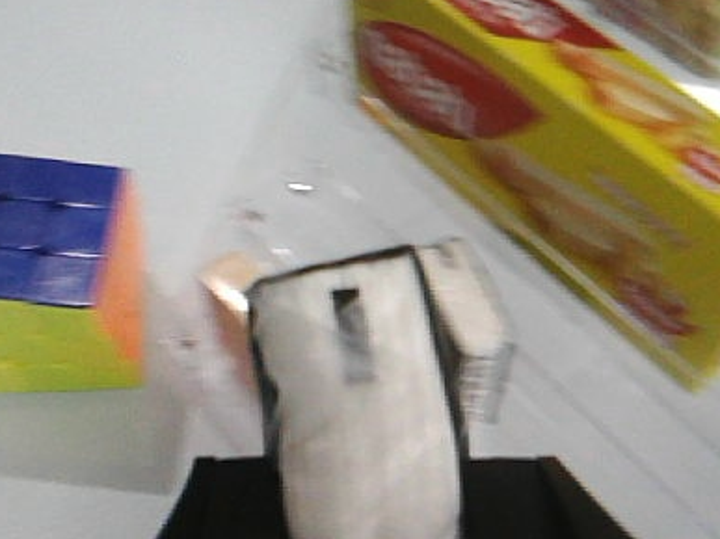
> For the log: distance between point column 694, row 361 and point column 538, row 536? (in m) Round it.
0.25 m
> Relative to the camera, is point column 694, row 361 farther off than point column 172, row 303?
nope
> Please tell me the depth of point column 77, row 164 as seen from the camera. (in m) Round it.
0.46 m
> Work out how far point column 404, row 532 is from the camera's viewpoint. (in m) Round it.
0.10 m
